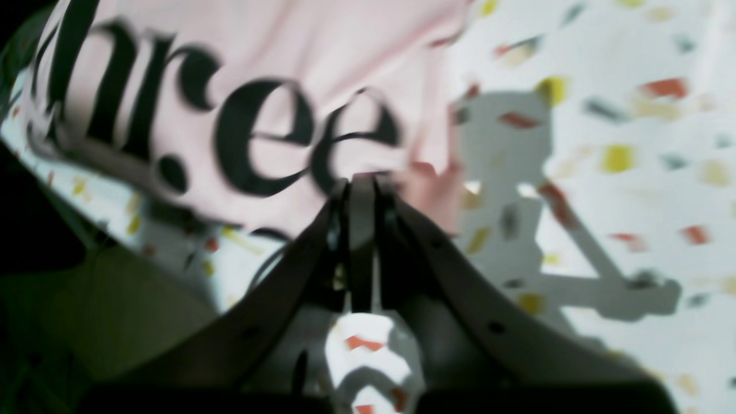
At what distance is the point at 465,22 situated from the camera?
134 mm

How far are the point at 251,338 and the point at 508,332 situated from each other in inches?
1.79

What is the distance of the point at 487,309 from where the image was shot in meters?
0.061

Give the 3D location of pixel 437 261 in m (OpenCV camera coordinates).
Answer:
(0.016, 0.013, 0.074)

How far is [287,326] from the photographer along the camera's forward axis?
0.194 feet

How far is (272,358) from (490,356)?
36 millimetres

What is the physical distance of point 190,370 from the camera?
49 millimetres

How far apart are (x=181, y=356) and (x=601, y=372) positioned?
0.066 metres

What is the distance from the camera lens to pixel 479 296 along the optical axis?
2.54 inches

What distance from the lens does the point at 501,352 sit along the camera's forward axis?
51 millimetres

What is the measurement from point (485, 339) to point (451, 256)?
2.5 cm

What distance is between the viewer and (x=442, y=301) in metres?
0.065

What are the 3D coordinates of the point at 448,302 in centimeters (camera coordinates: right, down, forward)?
(1.6, 1.9, 6.3)

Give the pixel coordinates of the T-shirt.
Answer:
(288, 35)

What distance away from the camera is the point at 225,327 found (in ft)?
0.192
